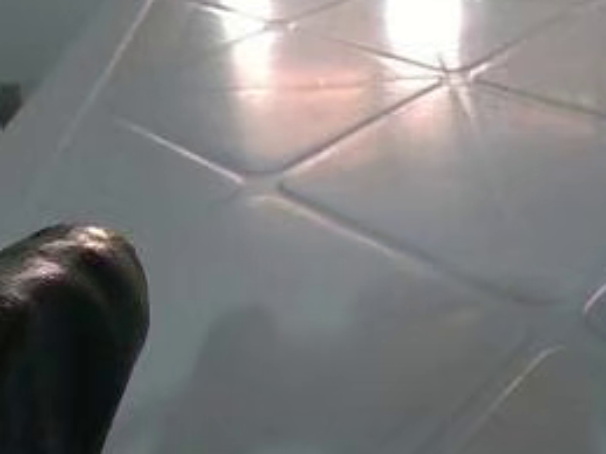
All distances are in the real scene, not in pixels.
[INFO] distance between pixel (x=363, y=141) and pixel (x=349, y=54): 9.3 centimetres
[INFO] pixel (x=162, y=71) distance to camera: 38.8 centimetres
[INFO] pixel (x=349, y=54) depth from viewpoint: 38.8 centimetres
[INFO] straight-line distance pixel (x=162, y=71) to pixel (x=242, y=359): 20.9 centimetres
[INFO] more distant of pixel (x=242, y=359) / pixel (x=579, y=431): pixel (x=242, y=359)
